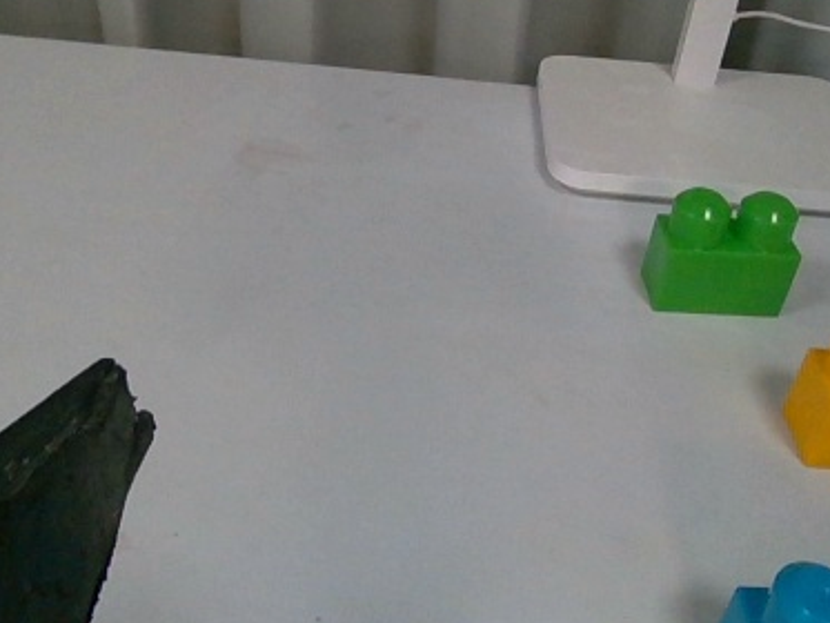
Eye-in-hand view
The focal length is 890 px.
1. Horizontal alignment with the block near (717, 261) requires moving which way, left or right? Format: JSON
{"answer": "right"}
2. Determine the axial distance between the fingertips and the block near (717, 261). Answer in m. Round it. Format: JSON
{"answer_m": 0.29}
